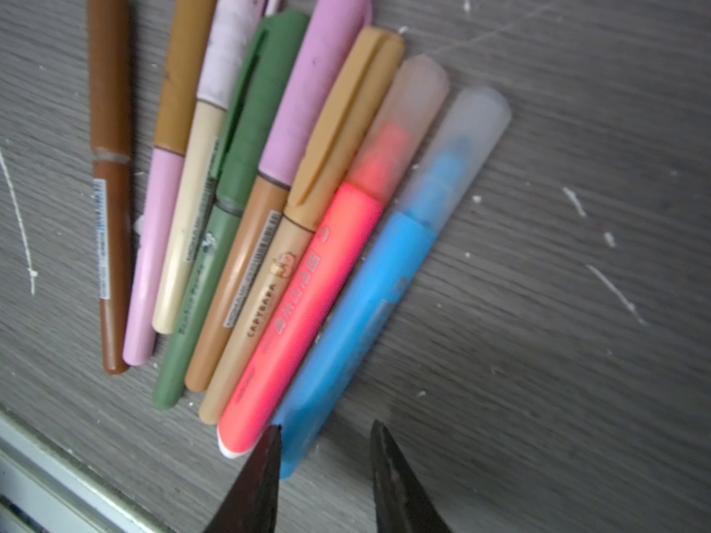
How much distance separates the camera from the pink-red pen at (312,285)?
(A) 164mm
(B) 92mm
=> (B)
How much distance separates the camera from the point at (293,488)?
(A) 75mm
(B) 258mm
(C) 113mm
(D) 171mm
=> (C)
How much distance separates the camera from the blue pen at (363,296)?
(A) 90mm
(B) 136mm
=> (A)
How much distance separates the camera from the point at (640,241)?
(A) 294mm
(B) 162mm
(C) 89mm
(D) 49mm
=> (C)
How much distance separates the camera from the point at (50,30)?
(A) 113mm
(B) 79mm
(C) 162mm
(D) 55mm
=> (A)
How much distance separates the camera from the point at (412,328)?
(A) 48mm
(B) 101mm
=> (B)
